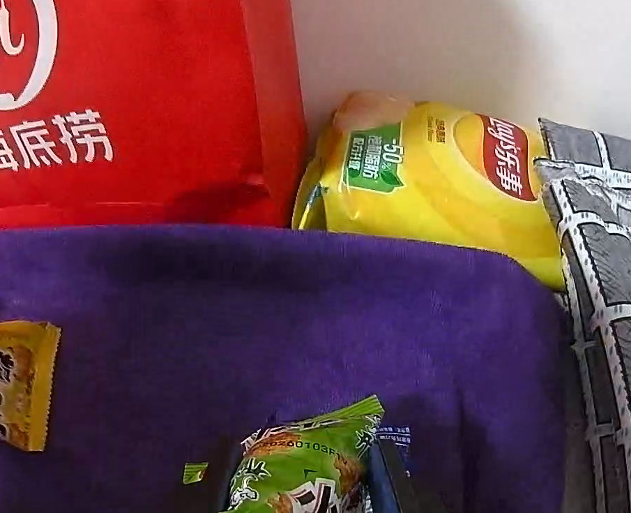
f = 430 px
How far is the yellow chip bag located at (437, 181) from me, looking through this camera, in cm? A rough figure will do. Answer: about 20 cm
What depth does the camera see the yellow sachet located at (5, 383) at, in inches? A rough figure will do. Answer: about 6 in
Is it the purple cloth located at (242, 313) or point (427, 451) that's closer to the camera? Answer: point (427, 451)
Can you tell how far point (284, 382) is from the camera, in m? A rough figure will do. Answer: about 0.17 m
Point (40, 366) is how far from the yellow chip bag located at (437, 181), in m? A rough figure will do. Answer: about 0.21 m
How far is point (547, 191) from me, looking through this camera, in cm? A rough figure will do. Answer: about 17 cm
